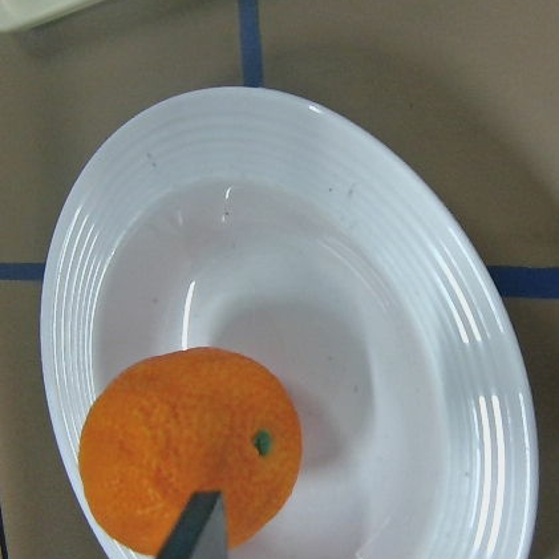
the white round plate at [242, 222] separation from fingertips (centimeters): 12
the orange at [199, 418] along-axis offset from the fingertips (centimeters): 3
gripper-frame in-plane fingertip move to the orange at [199, 418] (centimeters): left by 6, up by 1
